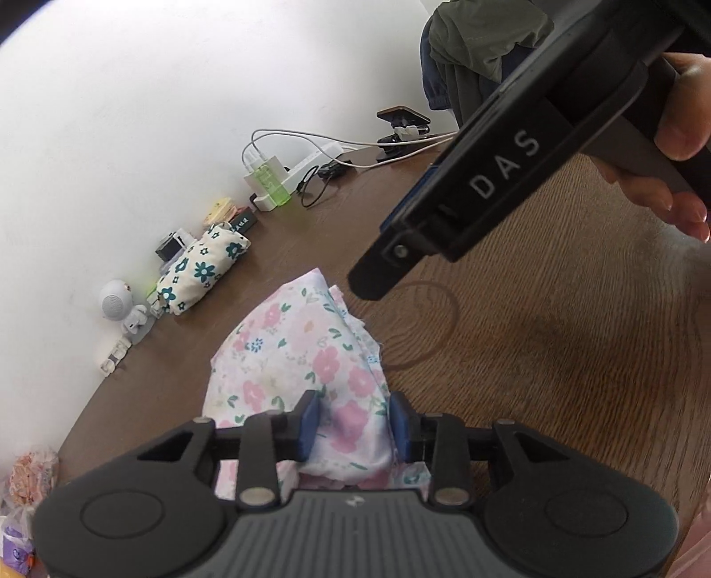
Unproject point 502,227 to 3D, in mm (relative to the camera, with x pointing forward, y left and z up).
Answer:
(232, -114, 73)

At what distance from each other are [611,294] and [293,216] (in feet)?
1.537

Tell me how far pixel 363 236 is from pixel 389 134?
684 millimetres

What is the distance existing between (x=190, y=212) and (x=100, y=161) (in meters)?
0.249

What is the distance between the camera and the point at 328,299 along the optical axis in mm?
187

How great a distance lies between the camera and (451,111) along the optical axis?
2.512ft

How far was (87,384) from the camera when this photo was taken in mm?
556

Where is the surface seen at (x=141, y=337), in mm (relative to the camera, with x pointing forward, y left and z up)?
(565, 433, -32)

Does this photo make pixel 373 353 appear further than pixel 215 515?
Yes

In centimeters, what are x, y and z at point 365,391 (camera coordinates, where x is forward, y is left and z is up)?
(15.1, -0.5, -3.3)

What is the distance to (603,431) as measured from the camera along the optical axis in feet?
0.361

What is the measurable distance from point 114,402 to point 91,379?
22.3 centimetres

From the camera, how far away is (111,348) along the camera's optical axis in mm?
583

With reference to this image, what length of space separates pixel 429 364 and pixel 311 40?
0.897m

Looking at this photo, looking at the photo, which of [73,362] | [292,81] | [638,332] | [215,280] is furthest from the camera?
[292,81]

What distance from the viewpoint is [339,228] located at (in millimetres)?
380

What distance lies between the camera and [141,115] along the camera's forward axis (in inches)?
19.14

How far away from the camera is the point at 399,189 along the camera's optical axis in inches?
14.75

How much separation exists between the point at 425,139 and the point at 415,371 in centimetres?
37.8

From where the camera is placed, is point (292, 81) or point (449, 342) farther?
point (292, 81)

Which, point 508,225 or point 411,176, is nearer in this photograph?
point 508,225

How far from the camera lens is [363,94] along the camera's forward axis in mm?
764

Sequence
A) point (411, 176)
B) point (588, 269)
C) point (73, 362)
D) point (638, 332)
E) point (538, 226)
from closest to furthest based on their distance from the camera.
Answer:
1. point (638, 332)
2. point (588, 269)
3. point (538, 226)
4. point (411, 176)
5. point (73, 362)
